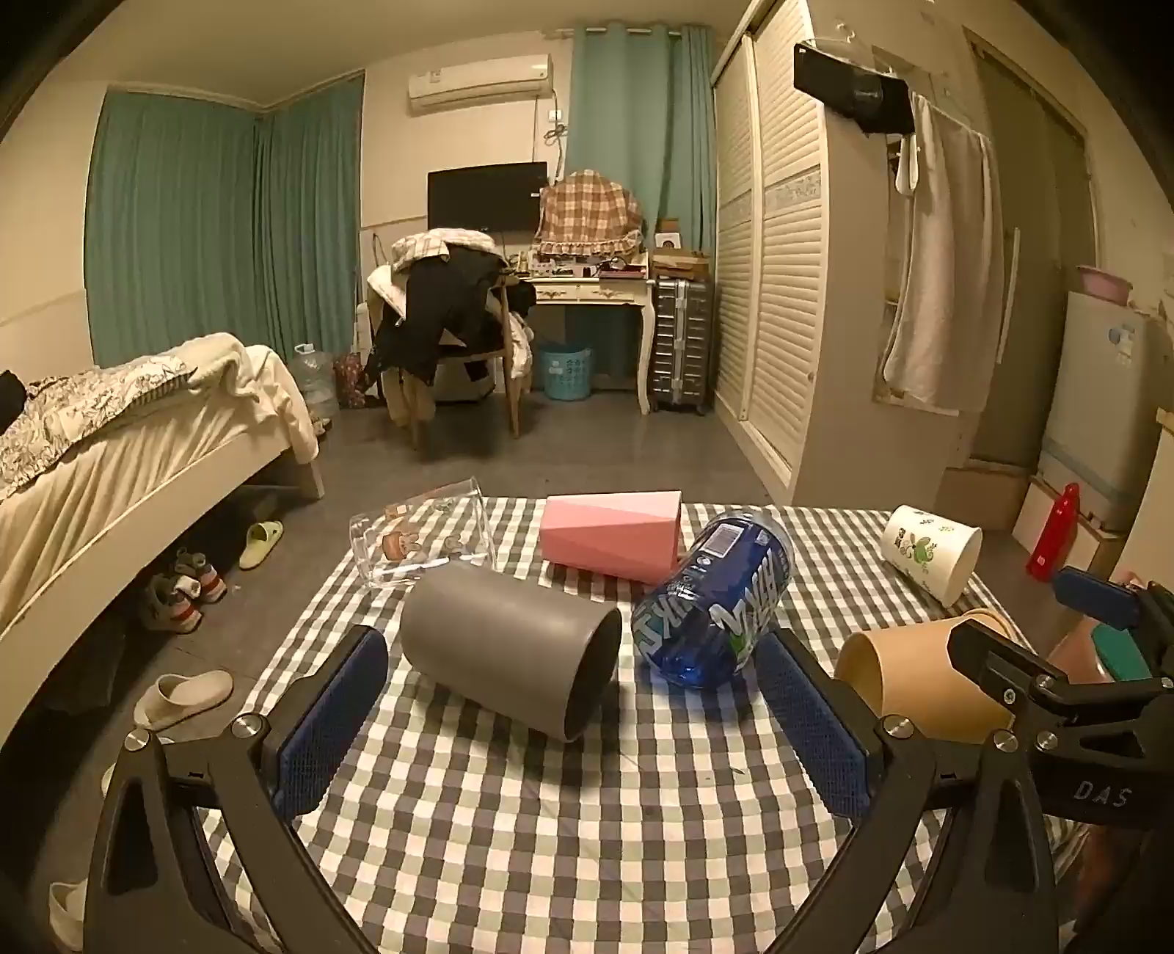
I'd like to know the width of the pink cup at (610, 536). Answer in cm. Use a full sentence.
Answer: The estimated width of the pink cup at (610, 536) is 5.7 centimetres.
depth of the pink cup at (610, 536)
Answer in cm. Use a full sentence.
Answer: From the viewpoint of this photo, the pink cup at (610, 536) is 30.4 centimetres away.
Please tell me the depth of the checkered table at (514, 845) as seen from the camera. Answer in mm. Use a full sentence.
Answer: The distance from the camera to the checkered table at (514, 845) is 154 millimetres.
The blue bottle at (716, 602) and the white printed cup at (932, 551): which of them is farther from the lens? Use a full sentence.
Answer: Between the blue bottle at (716, 602) and the white printed cup at (932, 551), the one lying at greater depth is the white printed cup.
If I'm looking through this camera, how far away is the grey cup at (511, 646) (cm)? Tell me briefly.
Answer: The grey cup at (511, 646) sits 19.1 centimetres from the camera.
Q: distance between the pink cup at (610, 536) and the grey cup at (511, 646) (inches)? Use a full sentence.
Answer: The direct distance between the pink cup at (610, 536) and the grey cup at (511, 646) works out to 5.2 inches.
